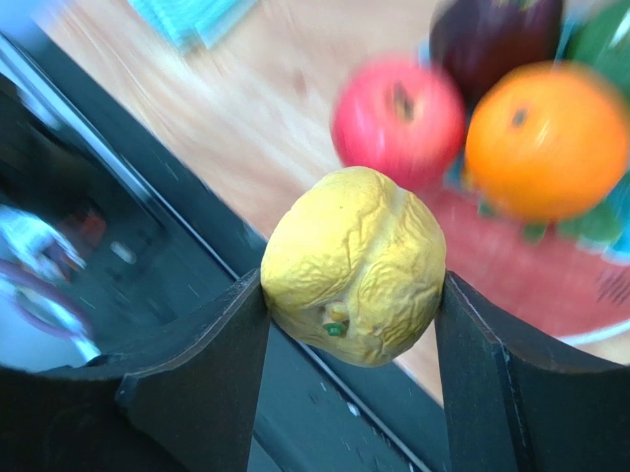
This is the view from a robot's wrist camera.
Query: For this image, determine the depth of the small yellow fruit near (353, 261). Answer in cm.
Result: 12.3 cm
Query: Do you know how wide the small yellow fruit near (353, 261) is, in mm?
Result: 57 mm
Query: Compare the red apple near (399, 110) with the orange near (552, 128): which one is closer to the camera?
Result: the orange
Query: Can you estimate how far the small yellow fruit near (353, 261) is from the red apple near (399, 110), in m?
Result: 0.131 m
